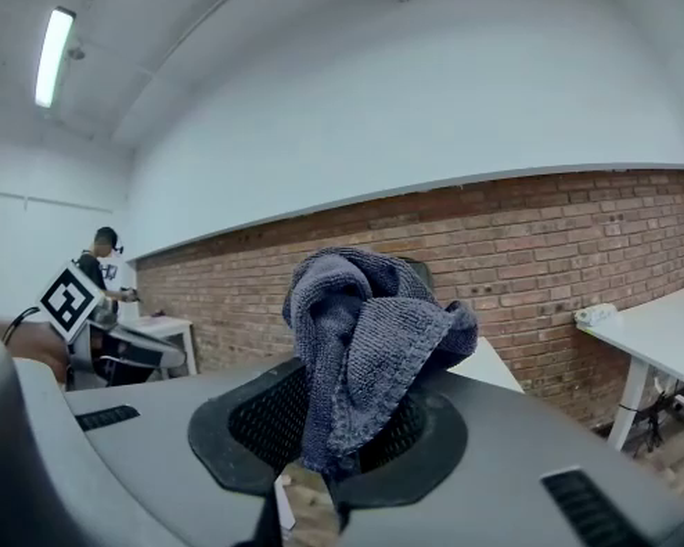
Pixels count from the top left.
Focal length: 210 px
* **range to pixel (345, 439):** 0.076 metres.
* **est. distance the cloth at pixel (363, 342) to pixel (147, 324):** 2.189 metres.
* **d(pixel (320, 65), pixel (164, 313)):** 2.579 metres.
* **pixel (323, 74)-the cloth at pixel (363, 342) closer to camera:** The cloth at pixel (363, 342).
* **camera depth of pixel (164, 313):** 1.789 metres.
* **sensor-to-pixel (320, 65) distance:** 0.891 metres.
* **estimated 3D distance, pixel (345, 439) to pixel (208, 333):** 1.820 metres.
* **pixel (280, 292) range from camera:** 1.201 metres.
